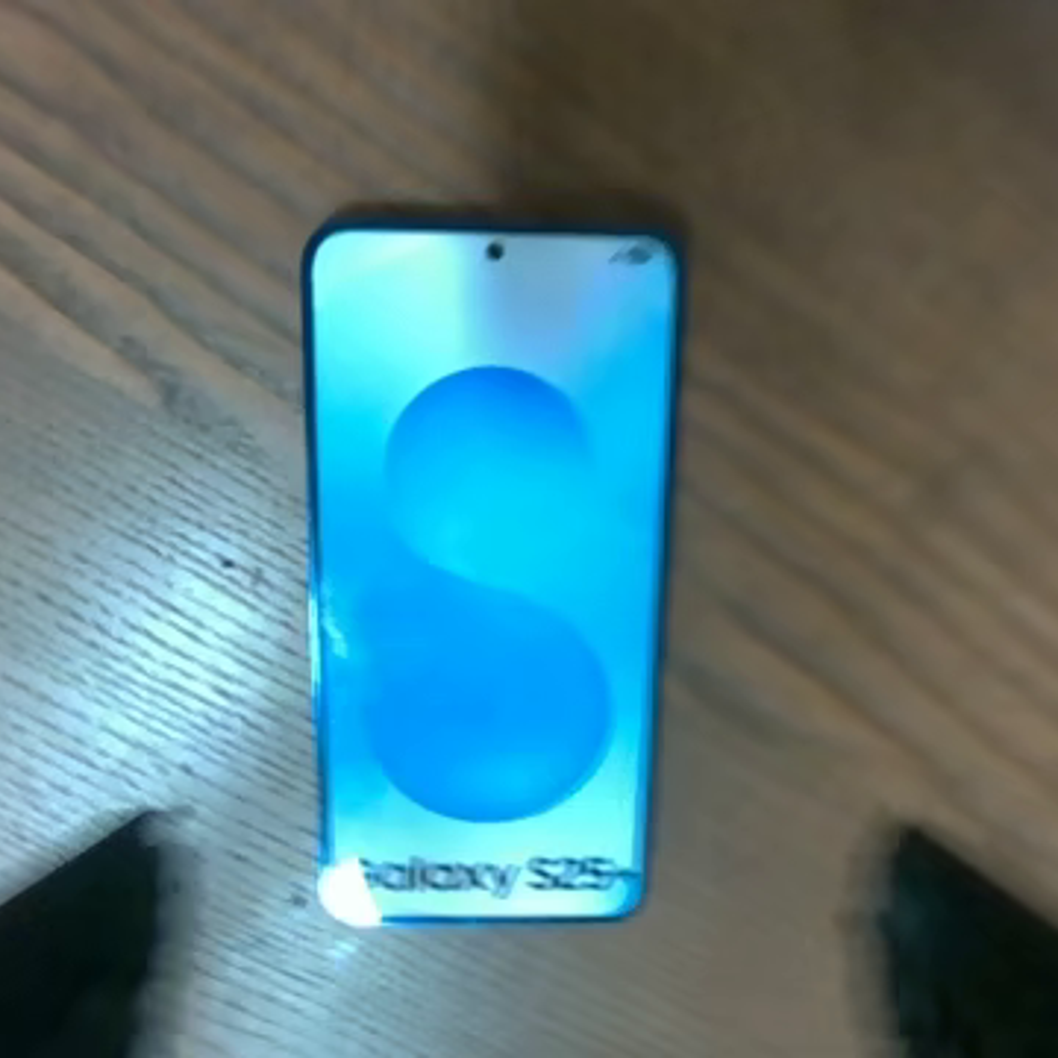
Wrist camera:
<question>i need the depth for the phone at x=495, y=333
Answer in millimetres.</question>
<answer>192 mm.</answer>
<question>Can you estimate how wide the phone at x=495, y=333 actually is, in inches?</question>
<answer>2.9 in.</answer>
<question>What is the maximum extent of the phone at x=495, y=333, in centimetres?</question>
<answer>15.7 cm.</answer>
